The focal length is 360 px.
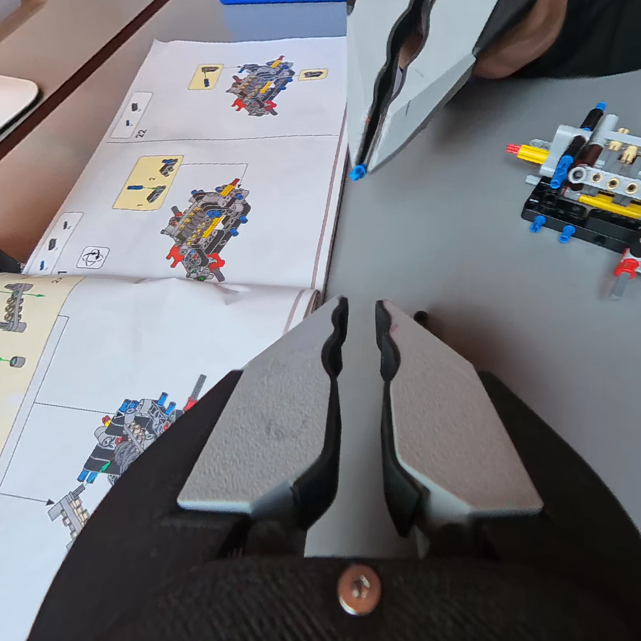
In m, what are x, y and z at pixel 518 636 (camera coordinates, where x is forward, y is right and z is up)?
(0.041, 0.025, -0.040)

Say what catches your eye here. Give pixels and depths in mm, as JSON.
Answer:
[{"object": "booklet", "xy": [222, 163], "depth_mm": 267}, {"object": "grey table", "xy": [538, 373], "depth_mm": 158}]

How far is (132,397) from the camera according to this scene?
0.611ft

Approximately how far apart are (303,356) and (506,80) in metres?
0.286

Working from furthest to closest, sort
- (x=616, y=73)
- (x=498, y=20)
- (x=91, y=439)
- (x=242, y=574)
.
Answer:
(x=616, y=73)
(x=91, y=439)
(x=498, y=20)
(x=242, y=574)

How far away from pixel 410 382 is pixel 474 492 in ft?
0.102

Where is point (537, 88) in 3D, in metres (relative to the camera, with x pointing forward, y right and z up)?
(0.253, 0.158, 0.167)

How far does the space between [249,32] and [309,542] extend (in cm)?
42.4

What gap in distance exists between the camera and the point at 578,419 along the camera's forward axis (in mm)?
145

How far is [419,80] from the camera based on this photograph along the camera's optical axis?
158 millimetres

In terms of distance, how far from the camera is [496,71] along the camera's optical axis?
231mm

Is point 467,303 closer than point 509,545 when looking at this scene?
No

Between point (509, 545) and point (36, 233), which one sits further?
point (36, 233)

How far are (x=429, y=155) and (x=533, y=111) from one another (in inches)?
3.25

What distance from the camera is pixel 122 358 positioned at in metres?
0.196

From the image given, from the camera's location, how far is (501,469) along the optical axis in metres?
0.065

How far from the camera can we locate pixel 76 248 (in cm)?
24.9

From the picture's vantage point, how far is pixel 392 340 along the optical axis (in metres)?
0.104
